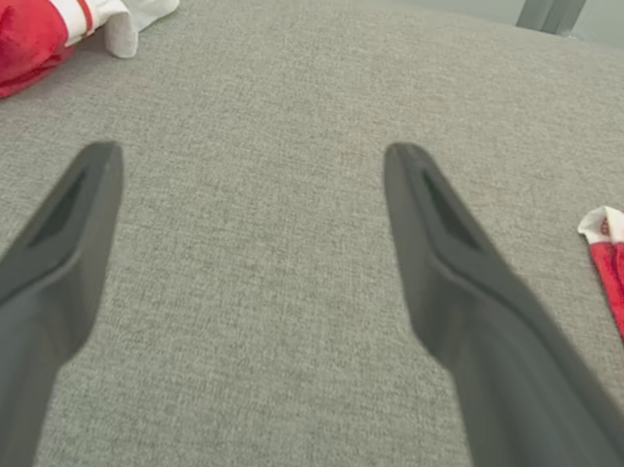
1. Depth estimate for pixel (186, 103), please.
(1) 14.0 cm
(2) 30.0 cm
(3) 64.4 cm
2
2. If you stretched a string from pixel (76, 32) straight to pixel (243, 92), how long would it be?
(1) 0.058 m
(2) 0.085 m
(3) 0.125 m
2
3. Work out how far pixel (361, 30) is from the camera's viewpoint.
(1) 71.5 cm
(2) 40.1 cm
2
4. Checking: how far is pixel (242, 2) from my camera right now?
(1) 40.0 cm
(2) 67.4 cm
1
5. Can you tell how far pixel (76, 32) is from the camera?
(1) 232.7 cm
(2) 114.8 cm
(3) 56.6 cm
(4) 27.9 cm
4
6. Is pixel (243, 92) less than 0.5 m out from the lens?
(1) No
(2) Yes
2
